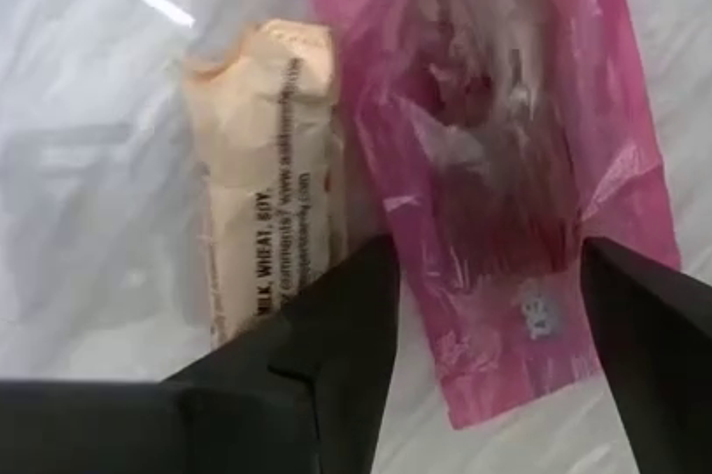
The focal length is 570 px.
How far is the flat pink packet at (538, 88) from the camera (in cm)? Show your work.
Real size ≈ 5.0 cm
Opposite edges: (360, 142), (638, 58)
Size in pixels = √((638 - 360)² + (142 - 58)²) = 290 px
Depth = focal length · real size / size in pixels = 570 · 5.0 / 290 = 9.8 cm
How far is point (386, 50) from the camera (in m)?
0.089
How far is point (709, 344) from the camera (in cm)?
6.6
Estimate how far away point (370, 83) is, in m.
0.089
